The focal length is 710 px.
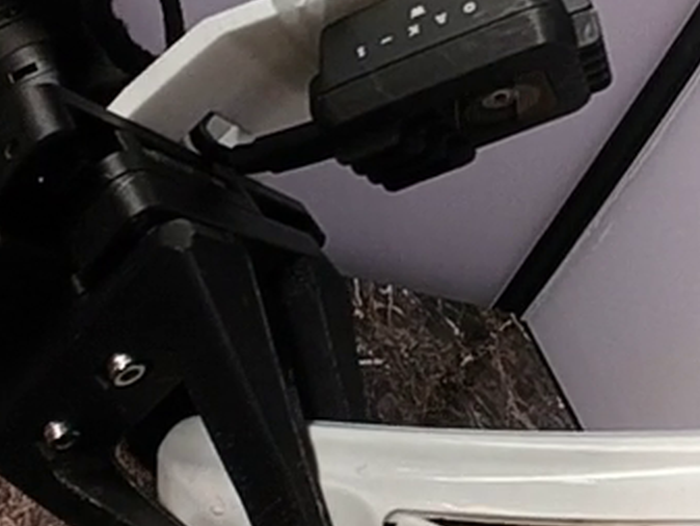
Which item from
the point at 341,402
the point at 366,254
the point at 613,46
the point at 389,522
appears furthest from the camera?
the point at 366,254

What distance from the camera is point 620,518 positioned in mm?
98

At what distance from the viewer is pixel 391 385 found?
67.3 cm

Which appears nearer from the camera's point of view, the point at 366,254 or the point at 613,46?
the point at 613,46

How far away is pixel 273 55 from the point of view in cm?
13.4

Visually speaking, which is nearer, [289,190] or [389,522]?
[389,522]

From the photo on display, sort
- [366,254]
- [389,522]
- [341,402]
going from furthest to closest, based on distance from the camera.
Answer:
[366,254] → [341,402] → [389,522]

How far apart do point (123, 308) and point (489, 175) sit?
28.54 inches

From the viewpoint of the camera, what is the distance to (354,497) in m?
0.116

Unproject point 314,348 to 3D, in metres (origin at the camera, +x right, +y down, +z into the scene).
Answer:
(-0.008, 0.018, 0.152)

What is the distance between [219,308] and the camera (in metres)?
0.114

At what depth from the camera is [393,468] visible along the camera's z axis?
11.6 cm

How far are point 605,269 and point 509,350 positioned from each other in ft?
0.490

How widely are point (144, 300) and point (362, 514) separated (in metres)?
0.051

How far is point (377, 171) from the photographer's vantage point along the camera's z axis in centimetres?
13.9

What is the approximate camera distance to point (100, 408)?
4.83 inches

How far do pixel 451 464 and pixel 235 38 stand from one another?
86 mm

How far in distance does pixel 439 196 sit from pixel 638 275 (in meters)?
0.245

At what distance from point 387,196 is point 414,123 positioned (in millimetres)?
662

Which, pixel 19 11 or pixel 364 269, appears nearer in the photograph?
pixel 19 11

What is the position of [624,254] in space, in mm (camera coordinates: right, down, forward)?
(318, -8, 784)

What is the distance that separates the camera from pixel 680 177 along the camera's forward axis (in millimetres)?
726

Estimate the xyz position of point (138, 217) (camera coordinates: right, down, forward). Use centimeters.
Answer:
(-3.5, -0.7, 11.3)
